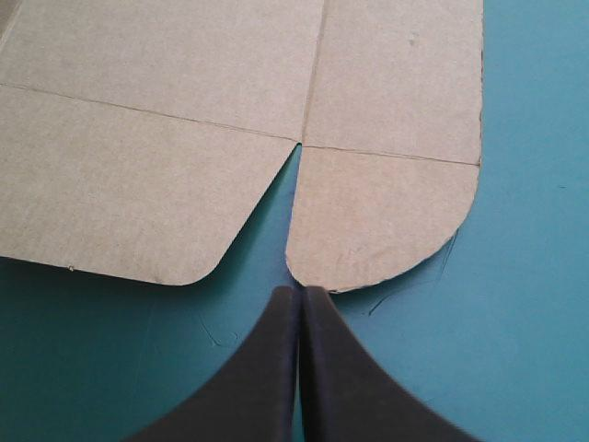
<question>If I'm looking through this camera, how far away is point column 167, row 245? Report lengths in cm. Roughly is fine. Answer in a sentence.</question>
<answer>In this image, the depth of point column 167, row 245 is roughly 22 cm.</answer>
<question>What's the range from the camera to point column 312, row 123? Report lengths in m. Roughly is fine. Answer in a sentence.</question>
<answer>Along the camera's viewing axis, point column 312, row 123 is 0.26 m out.</answer>
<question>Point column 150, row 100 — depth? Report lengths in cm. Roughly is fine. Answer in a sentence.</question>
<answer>Measured from the camera, point column 150, row 100 is 27 cm away.</answer>
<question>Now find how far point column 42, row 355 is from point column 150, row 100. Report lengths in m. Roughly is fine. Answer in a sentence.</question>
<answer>The distance separating point column 150, row 100 and point column 42, row 355 is roughly 0.15 m.</answer>
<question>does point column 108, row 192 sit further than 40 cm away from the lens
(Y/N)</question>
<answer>N</answer>
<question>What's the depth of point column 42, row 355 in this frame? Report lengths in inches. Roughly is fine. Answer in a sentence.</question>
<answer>Seen from the camera, point column 42, row 355 lies at a depth of 9 in.</answer>
